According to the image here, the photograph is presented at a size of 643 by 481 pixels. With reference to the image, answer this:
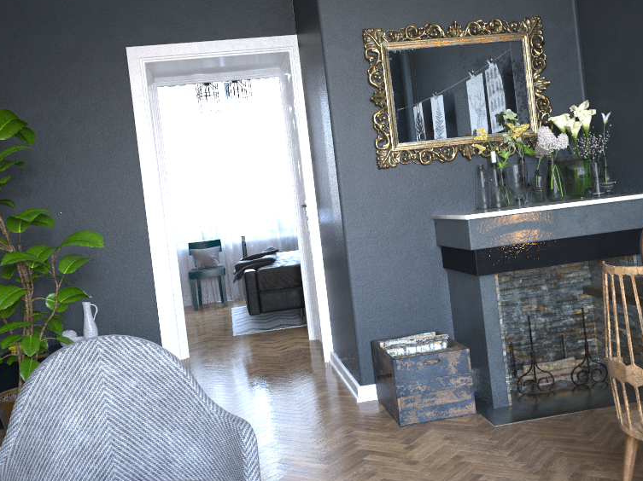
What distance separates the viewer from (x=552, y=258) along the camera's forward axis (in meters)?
3.69

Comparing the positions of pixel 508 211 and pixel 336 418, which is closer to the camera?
pixel 508 211

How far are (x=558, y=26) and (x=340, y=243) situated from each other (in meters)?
1.78

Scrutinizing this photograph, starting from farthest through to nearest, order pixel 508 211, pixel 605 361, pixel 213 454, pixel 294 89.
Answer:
pixel 294 89
pixel 605 361
pixel 508 211
pixel 213 454

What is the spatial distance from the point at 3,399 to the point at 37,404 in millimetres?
2323

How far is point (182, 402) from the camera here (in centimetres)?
209

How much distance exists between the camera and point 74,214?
5077mm

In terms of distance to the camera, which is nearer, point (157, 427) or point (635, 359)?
point (157, 427)

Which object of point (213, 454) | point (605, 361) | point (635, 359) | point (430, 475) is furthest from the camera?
point (605, 361)

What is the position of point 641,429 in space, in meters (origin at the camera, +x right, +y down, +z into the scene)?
(0.90, 0.53, 2.10)

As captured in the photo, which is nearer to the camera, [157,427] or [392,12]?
[157,427]

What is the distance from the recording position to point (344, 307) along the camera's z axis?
176 inches

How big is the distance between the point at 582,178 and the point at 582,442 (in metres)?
1.49

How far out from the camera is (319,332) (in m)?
6.17

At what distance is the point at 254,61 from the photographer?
5742 mm

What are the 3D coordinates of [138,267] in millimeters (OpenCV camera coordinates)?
(-1218, 178, 5140)

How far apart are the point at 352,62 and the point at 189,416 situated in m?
2.56

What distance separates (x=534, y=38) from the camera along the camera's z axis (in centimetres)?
422

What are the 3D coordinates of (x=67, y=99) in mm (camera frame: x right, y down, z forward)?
(-1662, -930, 5043)

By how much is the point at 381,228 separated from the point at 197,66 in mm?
2341

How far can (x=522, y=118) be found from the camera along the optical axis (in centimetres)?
424

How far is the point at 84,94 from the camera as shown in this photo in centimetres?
506

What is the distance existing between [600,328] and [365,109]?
182 centimetres
